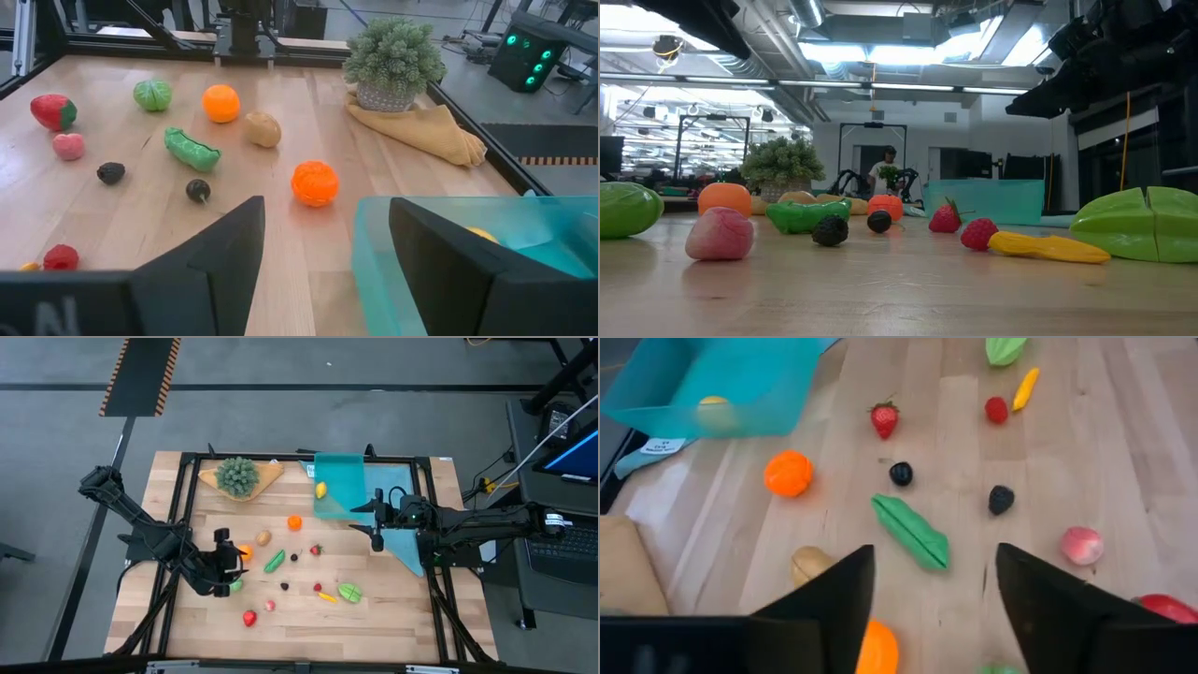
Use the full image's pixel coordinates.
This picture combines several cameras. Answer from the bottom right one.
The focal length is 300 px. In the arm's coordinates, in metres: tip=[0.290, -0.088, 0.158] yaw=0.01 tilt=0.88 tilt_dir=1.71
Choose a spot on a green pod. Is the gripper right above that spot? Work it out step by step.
Green pod: at (911, 532)
Where the gripper would land: (945, 626)
Error right in the image ~ -0.022 m
Error up in the image ~ 0.075 m
Image right, in the arm's axes = (cos(yaw), sin(yaw)) = (cos(0.01), sin(0.01)) = (1.000, 0.010)
Image up, in the arm's axes = (-sin(yaw), cos(yaw)) = (-0.010, 1.000)
Move = error right * image right + error up * image up = -0.022 * (1.000, 0.010) + 0.075 * (-0.010, 1.000) = (-0.023, 0.075) m
Target = tip + move = (0.290, -0.088) + (-0.023, 0.075) = (0.267, -0.013) m
Length of the move = sqrt((-0.023)**2 + 0.075**2) = 0.078 m
Lined up (within 0.02 m)? 0.078 >= 0.02, so no
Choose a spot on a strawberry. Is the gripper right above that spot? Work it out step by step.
Strawberry: at (884, 417)
Where the gripper would land: (945, 626)
Error right in the image ~ -0.049 m
Error up in the image ~ 0.214 m
Image right, in the arm's axes = (cos(yaw), sin(yaw)) = (cos(0.01), sin(0.01)) = (1.000, 0.010)
Image up, in the arm's axes = (-sin(yaw), cos(yaw)) = (-0.010, 1.000)
Move = error right * image right + error up * image up = -0.049 * (1.000, 0.010) + 0.214 * (-0.010, 1.000) = (-0.051, 0.214) m
Target = tip + move = (0.290, -0.088) + (-0.051, 0.214) = (0.239, 0.126) m
Length of the move = sqrt((-0.051)**2 + 0.214**2) = 0.220 m
Lined up (within 0.02 m)? 0.220 >= 0.02, so no
